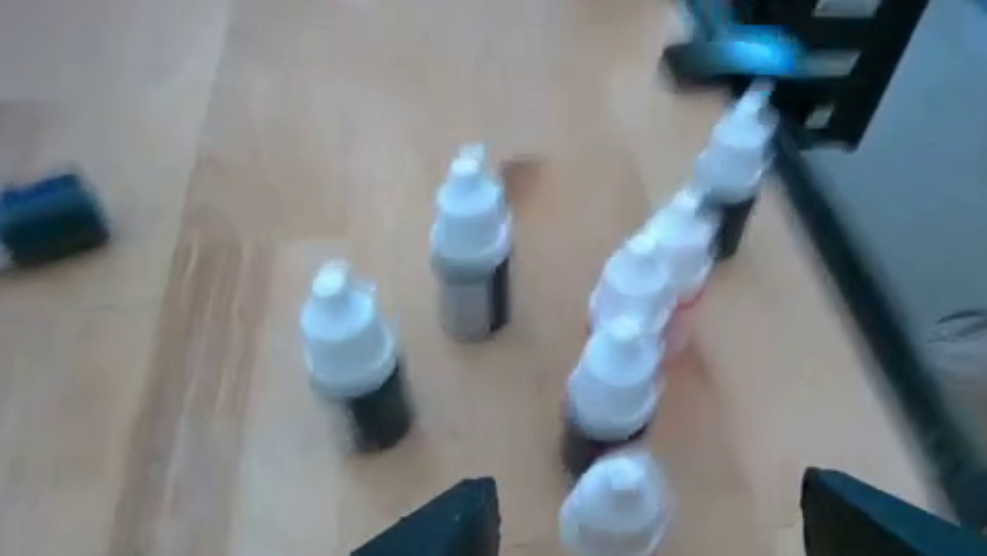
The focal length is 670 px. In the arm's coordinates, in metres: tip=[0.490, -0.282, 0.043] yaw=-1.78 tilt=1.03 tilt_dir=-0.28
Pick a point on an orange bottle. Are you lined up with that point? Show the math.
Orange bottle: at (604, 536)
Where the gripper would land if lowered vertically: (646, 489)
Error right in the picture: about -0.006 m
Error up in the picture: about -0.006 m
Picture right, in the arm's axes = (cos(yaw), sin(yaw)) = (cos(-1.78), sin(-1.78)) = (-0.208, -0.978)
Picture up, in the arm's axes = (-sin(yaw), cos(yaw)) = (0.978, -0.208)
Move = error right * picture right + error up * picture up = -0.006 * (-0.208, -0.978) + (-0.006) * (0.978, -0.208) = (-0.005, 0.007) m
New position = tip + move = (0.490, -0.282) + (-0.005, 0.007) = (0.485, -0.275) m
Distance to move = sqrt((-0.005)^2 + 0.007^2) = 0.009 m
Lined up (within 0.02 m)? 0.009 < 0.02, so yes
